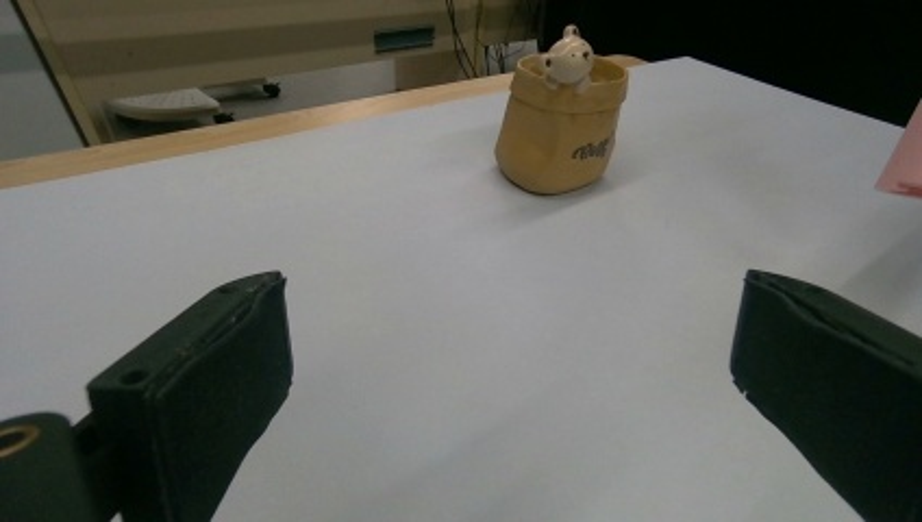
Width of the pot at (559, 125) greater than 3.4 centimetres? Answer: Yes
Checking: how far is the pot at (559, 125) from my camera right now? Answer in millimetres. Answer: 300 millimetres
